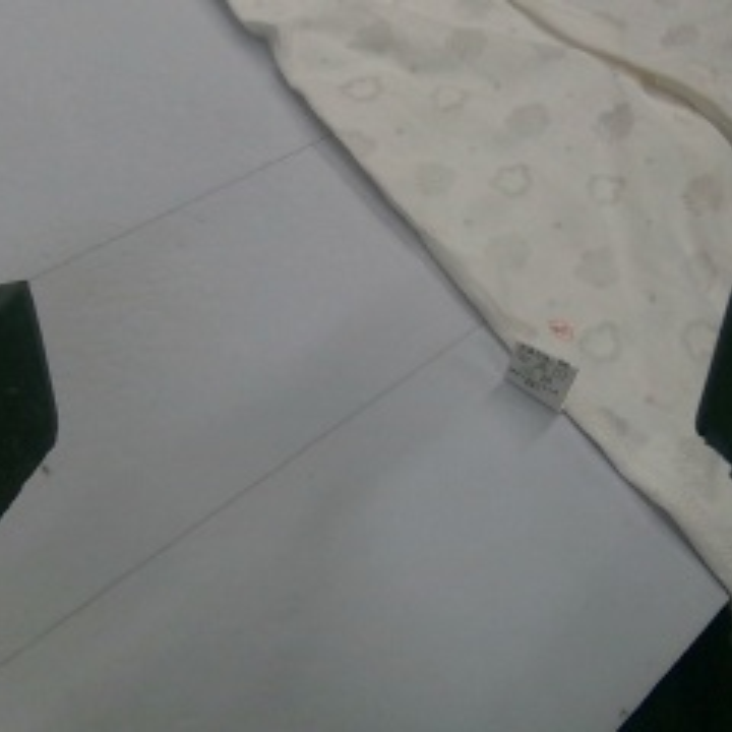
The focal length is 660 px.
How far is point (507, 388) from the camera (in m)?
0.209
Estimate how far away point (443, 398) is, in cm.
20.4
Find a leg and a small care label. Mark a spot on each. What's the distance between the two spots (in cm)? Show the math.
Leg: at (599, 260), depth ≈ 23.3 cm
Small care label: at (544, 376), depth ≈ 19.7 cm
Gap across the image ≈ 5.1 cm
Depth gap = 23.3 - 19.7 = 3.6 cm
Straight-line distance = sqrt(gap across the image^2 + depth gap^2) = sqrt(5.1^2 + 3.6^2) = 6.2 cm
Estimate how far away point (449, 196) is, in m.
0.238
